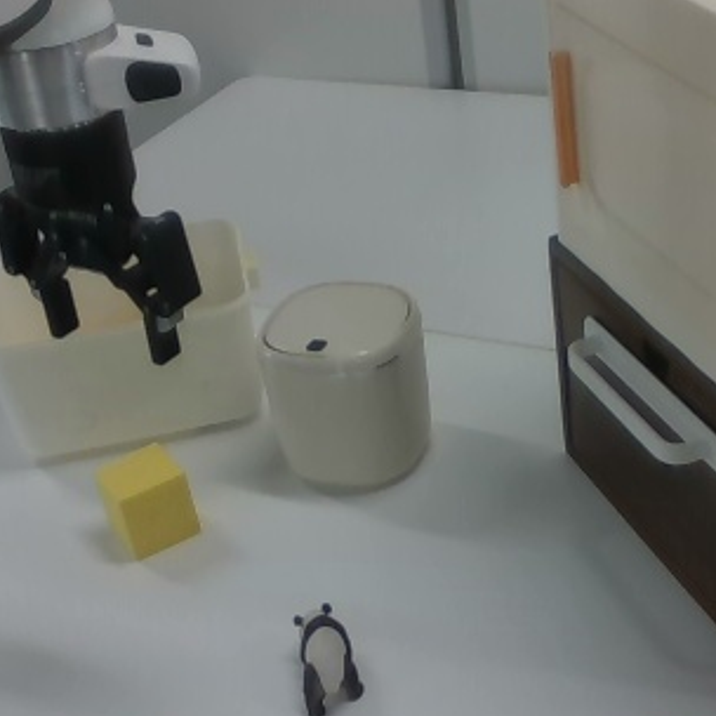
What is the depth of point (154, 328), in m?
0.917
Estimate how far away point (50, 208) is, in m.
0.870
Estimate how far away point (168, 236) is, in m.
0.881
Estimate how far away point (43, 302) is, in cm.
96.3
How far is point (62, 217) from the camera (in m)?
0.907
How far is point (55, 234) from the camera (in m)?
0.906
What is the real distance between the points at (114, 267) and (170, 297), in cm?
4.3
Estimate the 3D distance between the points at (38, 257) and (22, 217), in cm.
3.1
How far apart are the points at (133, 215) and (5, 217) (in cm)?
10.0
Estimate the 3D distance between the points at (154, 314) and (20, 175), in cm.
11.7
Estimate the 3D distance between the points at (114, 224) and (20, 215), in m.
0.092
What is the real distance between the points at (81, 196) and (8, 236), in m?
0.104
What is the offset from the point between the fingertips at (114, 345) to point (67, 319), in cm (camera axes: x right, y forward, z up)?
-3.6, 1.8, 1.9
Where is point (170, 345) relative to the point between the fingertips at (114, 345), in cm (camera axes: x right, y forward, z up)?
4.4, -3.8, -0.2
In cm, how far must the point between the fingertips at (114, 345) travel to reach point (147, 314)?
6.5
